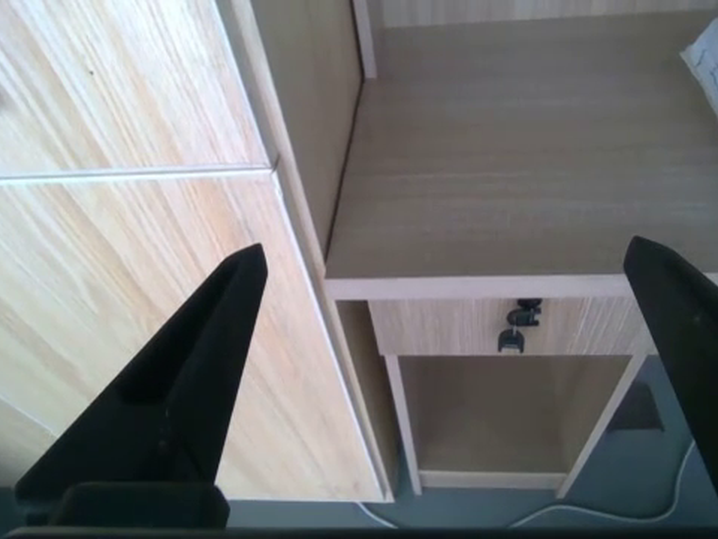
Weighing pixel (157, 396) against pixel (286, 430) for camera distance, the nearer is pixel (157, 396).
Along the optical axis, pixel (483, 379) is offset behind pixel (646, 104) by 41.7 cm.
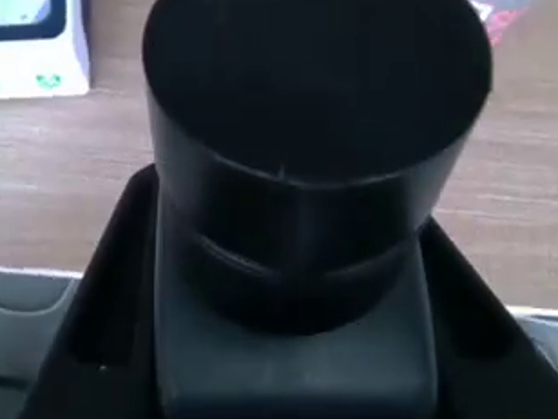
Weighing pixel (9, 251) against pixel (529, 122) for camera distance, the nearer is pixel (9, 251).
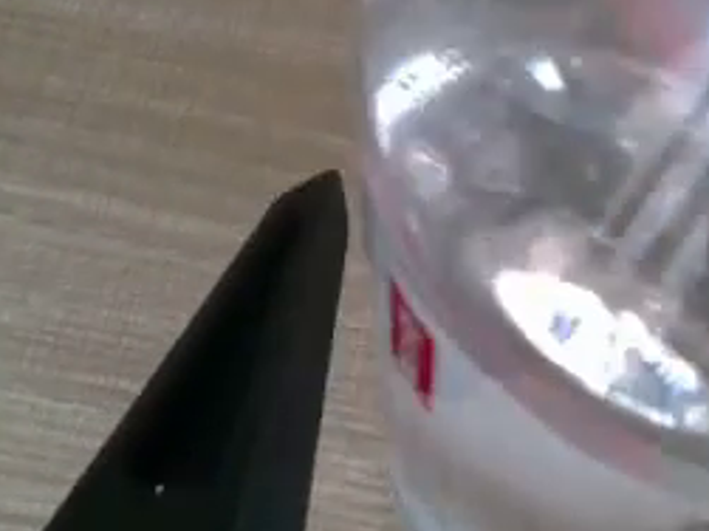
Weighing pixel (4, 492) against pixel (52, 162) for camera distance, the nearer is pixel (4, 492).
